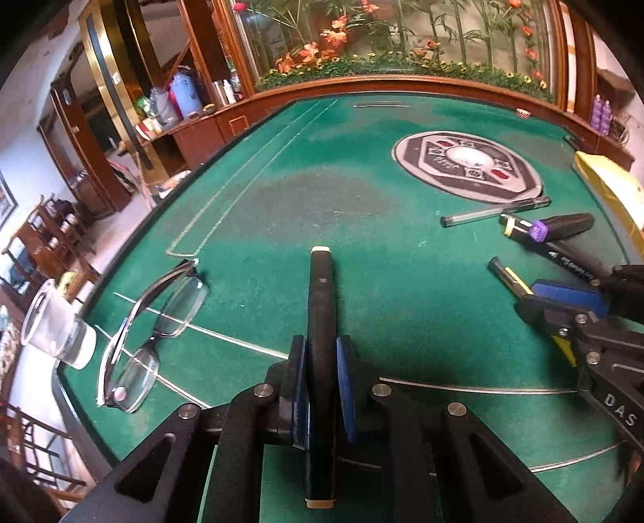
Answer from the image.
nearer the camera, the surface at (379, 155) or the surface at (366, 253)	the surface at (366, 253)
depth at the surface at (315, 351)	4.5 inches
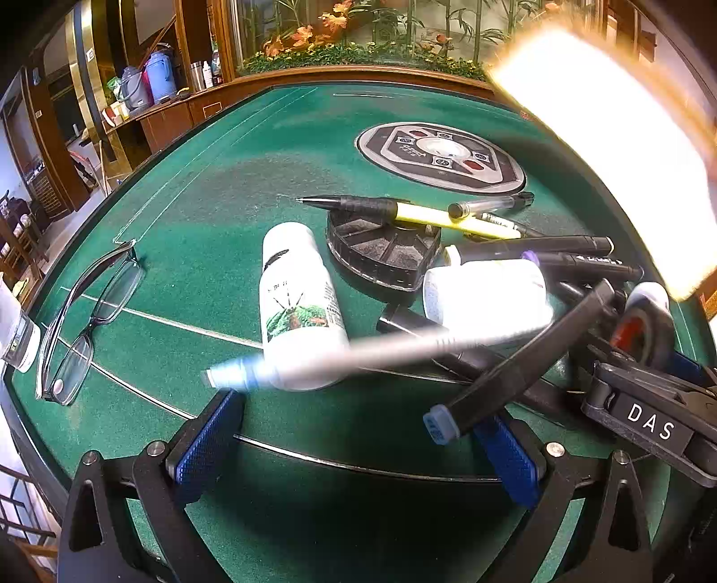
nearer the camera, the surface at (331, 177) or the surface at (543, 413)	the surface at (543, 413)
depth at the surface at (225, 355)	4.9 inches
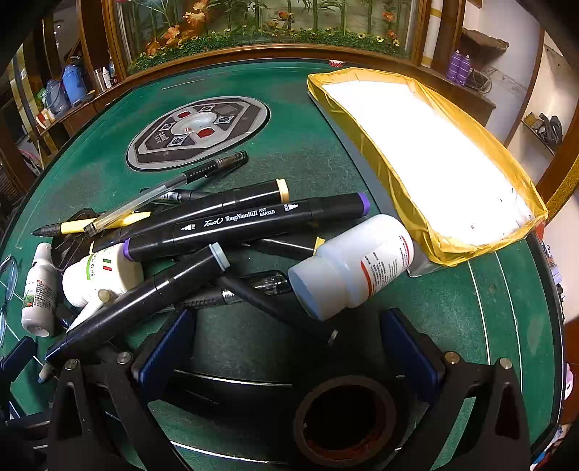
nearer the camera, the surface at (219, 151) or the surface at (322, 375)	the surface at (322, 375)
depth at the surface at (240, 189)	4.8 inches
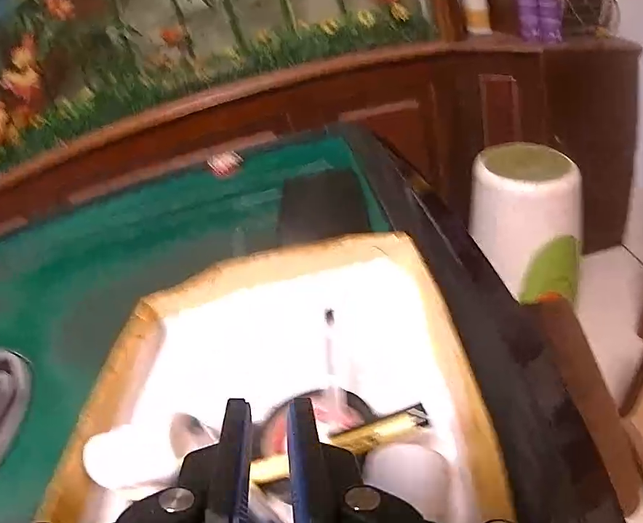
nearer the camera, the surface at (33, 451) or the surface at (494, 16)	the surface at (33, 451)
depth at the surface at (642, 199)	48.1 inches
